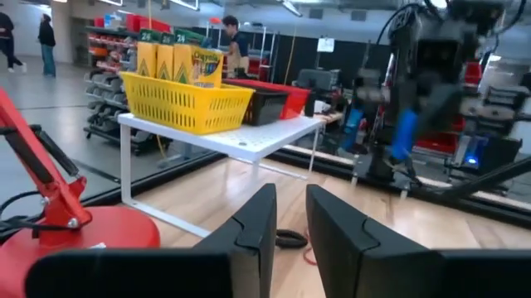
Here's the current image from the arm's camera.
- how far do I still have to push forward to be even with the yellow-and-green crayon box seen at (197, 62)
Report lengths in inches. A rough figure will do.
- 10 in.
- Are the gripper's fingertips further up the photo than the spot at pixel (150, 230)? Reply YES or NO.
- YES.
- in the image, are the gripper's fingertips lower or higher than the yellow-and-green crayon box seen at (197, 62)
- Lower.
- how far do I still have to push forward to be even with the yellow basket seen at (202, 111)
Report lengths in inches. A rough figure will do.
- 8 in.
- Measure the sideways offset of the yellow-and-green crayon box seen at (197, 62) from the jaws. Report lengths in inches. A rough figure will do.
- Left by 4 in.
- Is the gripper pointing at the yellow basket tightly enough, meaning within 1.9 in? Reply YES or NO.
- NO.
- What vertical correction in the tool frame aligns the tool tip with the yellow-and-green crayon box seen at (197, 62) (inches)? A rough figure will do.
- Up by 2 in.
